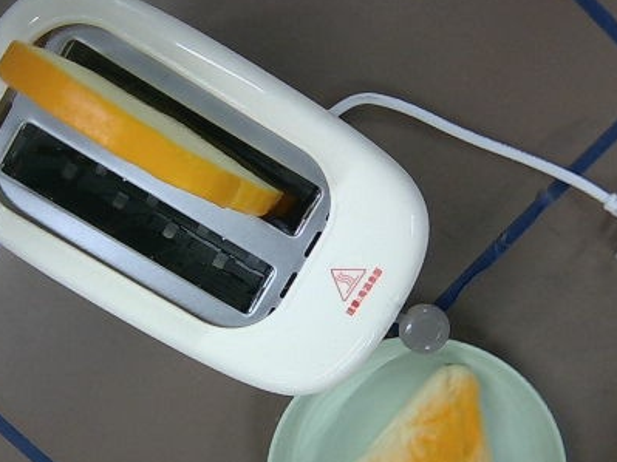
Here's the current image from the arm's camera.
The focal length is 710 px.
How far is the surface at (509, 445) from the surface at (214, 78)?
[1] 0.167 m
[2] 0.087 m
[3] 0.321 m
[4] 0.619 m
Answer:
3
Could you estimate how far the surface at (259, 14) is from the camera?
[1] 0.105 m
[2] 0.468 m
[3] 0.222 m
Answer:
2
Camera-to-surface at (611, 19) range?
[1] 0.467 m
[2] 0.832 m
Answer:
1
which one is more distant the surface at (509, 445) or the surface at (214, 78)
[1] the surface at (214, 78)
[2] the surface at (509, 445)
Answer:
2
